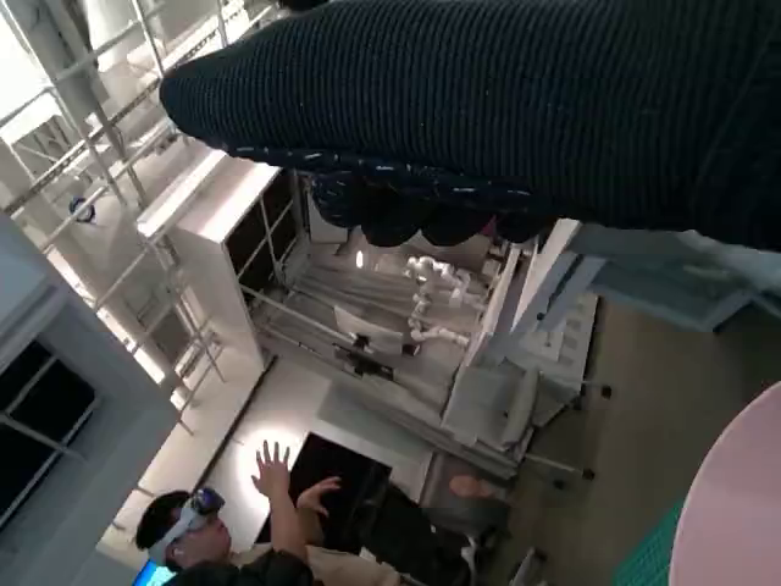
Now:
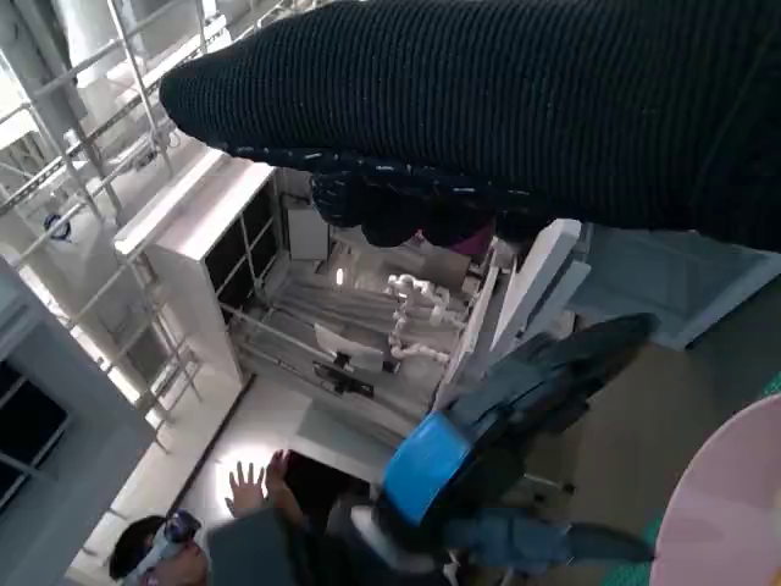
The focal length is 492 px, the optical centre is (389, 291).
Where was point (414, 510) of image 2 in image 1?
moved
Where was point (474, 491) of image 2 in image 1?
moved
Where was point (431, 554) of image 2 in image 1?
moved
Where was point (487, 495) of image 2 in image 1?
moved
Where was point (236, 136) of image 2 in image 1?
on the gripper
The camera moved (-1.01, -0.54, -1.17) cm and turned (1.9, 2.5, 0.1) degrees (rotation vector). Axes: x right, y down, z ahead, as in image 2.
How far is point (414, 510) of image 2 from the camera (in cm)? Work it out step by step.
Same point in image 1: it moved, so can't triangulate
Depth by eye ≈ 20.9 cm
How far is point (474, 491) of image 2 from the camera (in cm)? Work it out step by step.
Same point in image 1: it moved, so can't triangulate
Depth by eye ≈ 21.6 cm
